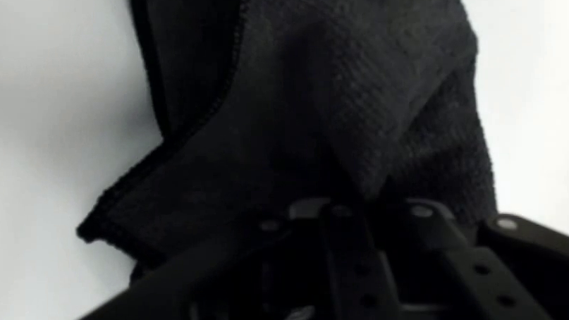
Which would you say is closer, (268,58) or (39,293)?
(268,58)

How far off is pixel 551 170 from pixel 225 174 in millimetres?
187

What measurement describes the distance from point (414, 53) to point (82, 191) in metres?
0.152

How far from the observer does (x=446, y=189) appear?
0.149 metres

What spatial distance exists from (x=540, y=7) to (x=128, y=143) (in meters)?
0.210

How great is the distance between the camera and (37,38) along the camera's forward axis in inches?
8.23

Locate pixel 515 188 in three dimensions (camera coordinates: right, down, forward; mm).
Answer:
(115, 14, 267)

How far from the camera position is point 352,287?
0.311 feet

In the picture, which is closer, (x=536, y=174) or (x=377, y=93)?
(x=377, y=93)

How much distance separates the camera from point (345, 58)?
13.6 centimetres

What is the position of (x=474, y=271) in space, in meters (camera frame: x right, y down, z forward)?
(0.035, 0.021, 0.101)

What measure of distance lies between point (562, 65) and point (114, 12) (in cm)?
21.9

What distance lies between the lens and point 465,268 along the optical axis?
0.332ft

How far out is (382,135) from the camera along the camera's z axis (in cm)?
13.6

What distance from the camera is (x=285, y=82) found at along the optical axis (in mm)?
150

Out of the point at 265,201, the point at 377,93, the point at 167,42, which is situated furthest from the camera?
the point at 167,42

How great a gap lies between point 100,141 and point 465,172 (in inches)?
5.84

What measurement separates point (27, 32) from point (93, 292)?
0.114 meters

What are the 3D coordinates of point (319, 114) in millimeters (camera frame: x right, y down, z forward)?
(10, -13, 145)

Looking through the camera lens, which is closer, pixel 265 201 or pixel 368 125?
pixel 368 125

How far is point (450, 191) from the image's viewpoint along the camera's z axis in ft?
0.488

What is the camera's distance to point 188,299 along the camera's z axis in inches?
3.77

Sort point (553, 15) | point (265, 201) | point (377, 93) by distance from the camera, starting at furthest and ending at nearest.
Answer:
point (553, 15) → point (265, 201) → point (377, 93)
